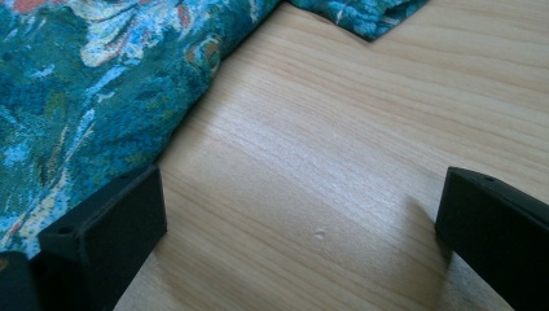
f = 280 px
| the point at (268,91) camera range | 12.2 cm |
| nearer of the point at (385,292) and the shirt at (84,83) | The point at (385,292) |
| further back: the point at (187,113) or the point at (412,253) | The point at (187,113) |
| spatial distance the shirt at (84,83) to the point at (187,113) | 4.6 cm |
